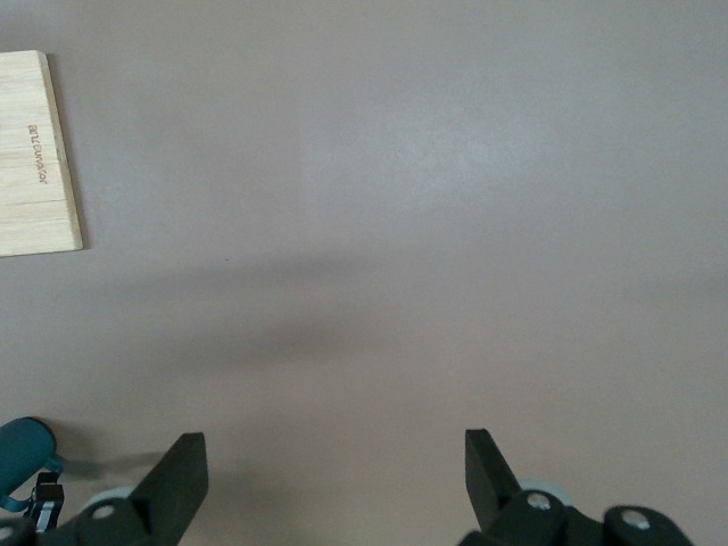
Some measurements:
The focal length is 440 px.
The surface at (339, 331) appears at a camera distance of 583 mm.
The z-distance from the camera to the surface at (333, 150) is 542 mm.
The surface at (338, 464) sits deeper in the scene than the surface at (577, 115), by 90 mm.
The estimated distance from the surface at (577, 115) to the surface at (339, 331) is 399 mm.
The distance from the camera to the surface at (516, 222) comes out to 554 mm.
The distance between the lens and the surface at (663, 241) is 555 mm.
Taking depth into account, the surface at (333, 150) and the surface at (663, 241) are 433 mm apart.
